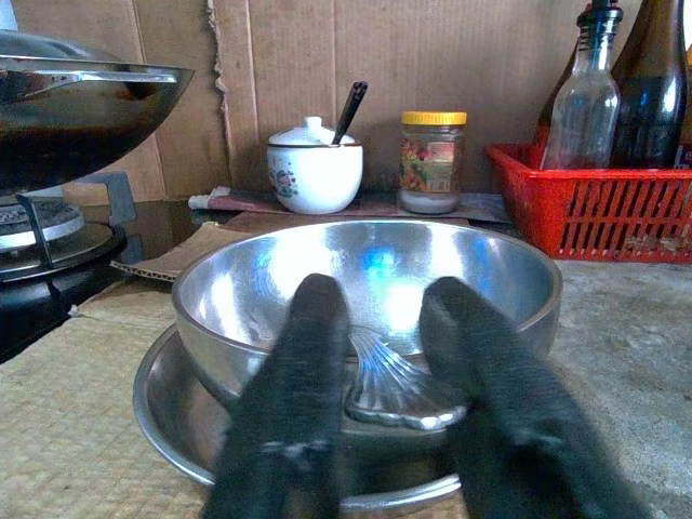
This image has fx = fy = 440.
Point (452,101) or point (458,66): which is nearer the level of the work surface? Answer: It's point (452,101).
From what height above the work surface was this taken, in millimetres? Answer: It's 136 millimeters up.
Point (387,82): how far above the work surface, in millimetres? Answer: Its height is 146 millimeters.
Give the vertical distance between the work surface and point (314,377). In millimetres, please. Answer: Its height is 97 millimeters.
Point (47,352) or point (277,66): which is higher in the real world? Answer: It's point (277,66).
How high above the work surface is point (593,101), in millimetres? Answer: Its height is 129 millimeters.
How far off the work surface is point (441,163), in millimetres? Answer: It's 60 millimeters up.
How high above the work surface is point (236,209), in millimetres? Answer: Its height is 0 millimeters.
